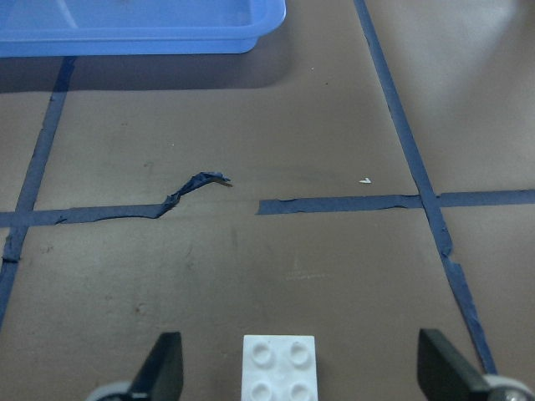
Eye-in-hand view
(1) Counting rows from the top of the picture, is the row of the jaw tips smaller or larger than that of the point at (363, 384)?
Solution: smaller
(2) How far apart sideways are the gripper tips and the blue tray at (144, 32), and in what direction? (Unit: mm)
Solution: 96 millimeters left
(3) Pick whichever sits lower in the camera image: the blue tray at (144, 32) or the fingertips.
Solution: the fingertips
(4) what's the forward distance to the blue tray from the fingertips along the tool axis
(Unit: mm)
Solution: 119 millimeters
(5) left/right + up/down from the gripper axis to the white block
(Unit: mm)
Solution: 7 millimeters left, 12 millimeters down
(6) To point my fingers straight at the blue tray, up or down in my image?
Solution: up
